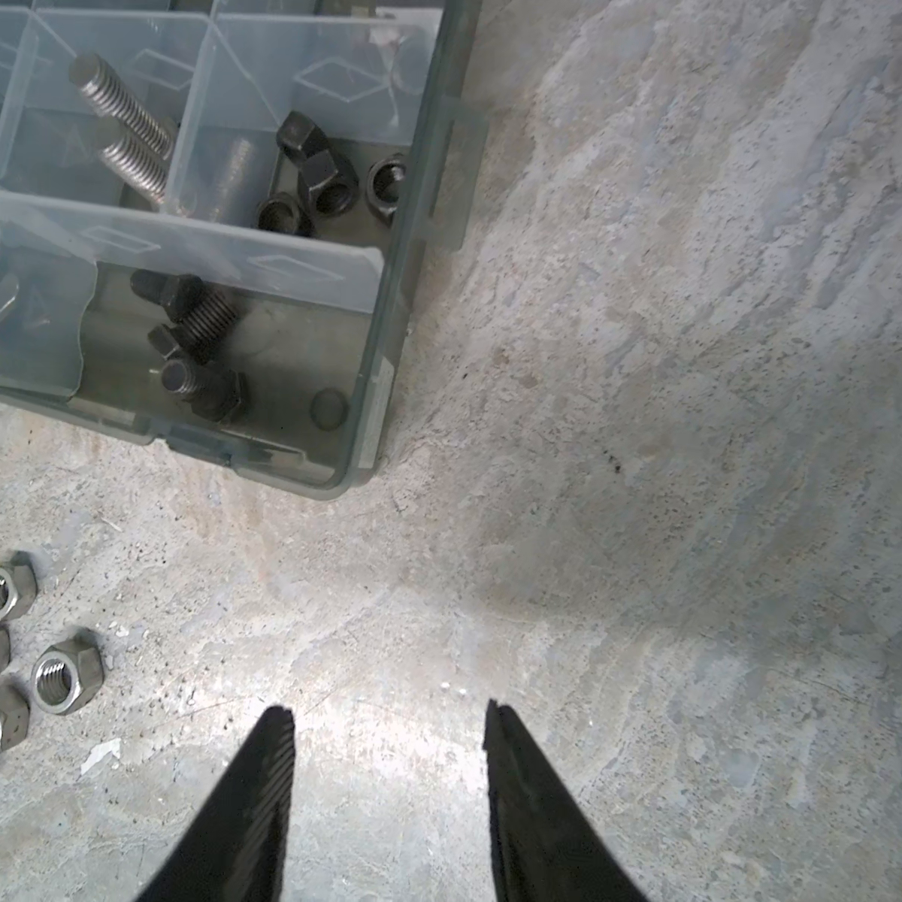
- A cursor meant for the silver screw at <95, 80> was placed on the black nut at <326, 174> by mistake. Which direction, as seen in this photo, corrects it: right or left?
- left
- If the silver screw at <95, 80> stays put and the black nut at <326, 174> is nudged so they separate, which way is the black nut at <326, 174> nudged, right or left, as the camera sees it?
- right
